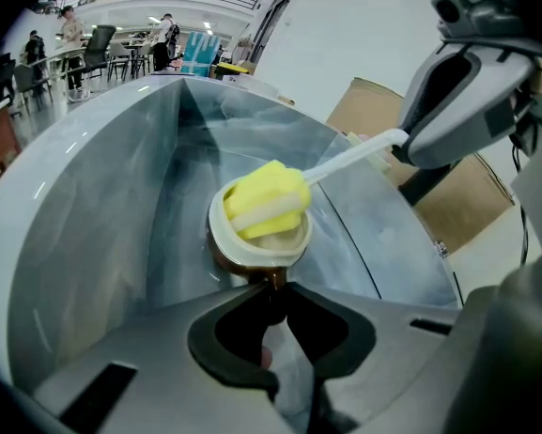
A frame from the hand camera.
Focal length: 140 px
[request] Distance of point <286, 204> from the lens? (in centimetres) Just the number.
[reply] 10.5
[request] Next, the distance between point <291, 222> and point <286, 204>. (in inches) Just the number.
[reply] 0.6
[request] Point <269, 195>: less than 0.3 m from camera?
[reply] Yep
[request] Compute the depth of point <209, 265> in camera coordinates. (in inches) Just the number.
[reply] 5.6
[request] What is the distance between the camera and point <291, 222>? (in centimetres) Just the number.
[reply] 11.0
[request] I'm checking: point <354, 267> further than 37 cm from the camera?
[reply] Nope
